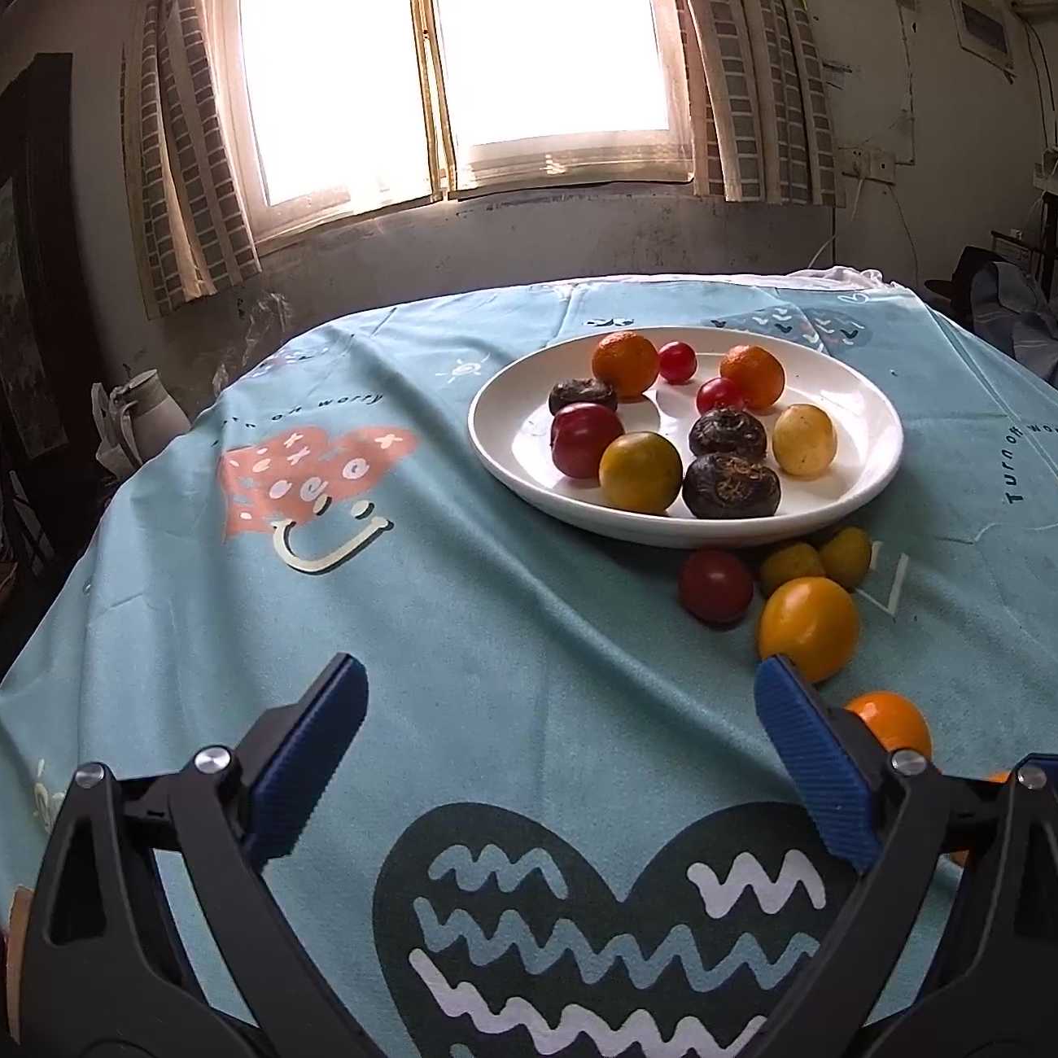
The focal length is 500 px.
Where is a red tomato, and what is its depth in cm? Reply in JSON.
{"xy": [714, 585], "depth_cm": 18.2}
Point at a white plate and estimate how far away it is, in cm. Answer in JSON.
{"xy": [507, 413], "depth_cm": 31.1}
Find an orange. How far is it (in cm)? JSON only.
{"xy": [810, 622], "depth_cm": 14.9}
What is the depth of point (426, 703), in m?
0.173
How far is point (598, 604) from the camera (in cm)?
20.0
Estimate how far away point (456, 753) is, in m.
0.157
